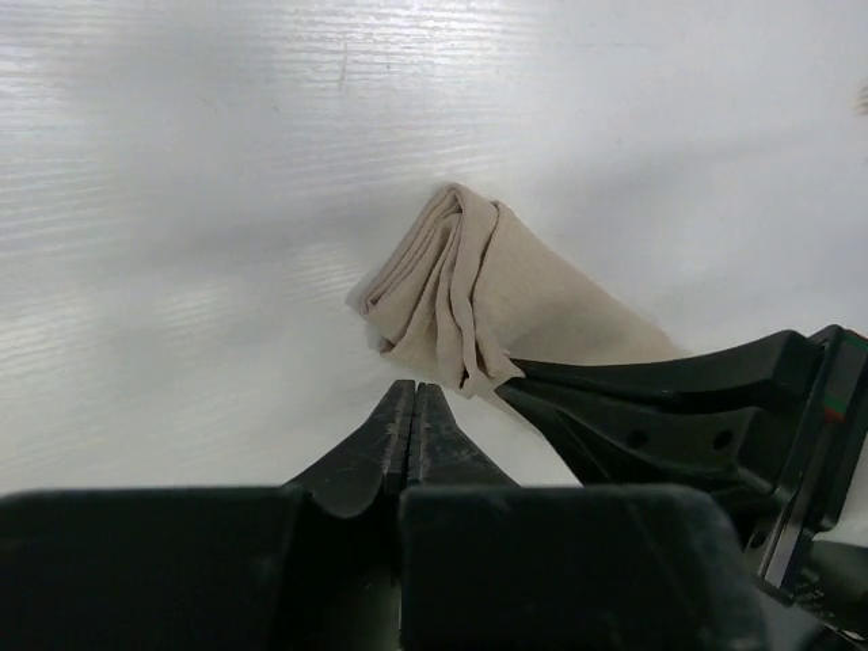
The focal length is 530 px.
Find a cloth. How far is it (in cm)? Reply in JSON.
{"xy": [471, 294], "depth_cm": 24.7}
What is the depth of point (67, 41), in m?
0.155
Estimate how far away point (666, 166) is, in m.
0.287
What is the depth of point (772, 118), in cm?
31.4
